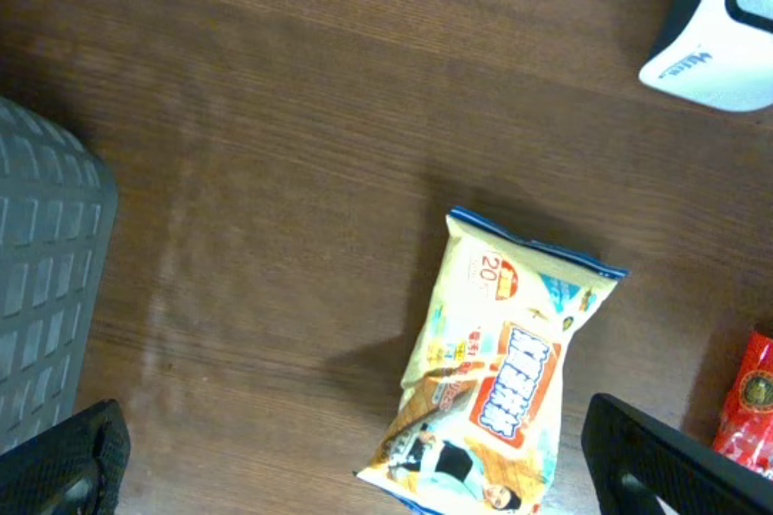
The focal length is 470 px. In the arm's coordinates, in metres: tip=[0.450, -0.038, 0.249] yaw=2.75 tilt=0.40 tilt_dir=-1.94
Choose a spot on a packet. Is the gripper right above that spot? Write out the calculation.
Packet: pixel (464, 457)
Spot straight below the gripper: (361, 283)
Error right in the image ≈ 0.071 m
Error up in the image ≈ -0.111 m
Image right, in the arm's axes = (cos(yaw), sin(yaw)) = (cos(2.75), sin(2.75)) = (-0.924, 0.382)
Image up, in the arm's axes = (-sin(yaw), cos(yaw)) = (-0.382, -0.924)
Move = error right · image right + error up · image up = 0.071 · (-0.924, 0.382) + (-0.111) · (-0.382, -0.924) = (-0.023, 0.130) m
Goal = tip + move = (0.450, -0.038) + (-0.023, 0.130) = (0.427, 0.092) m
Length of the move = √((-0.023)² + 0.130²) = 0.132 m
Lined up (within 0.02 m)? 0.132 ≥ 0.02, so no
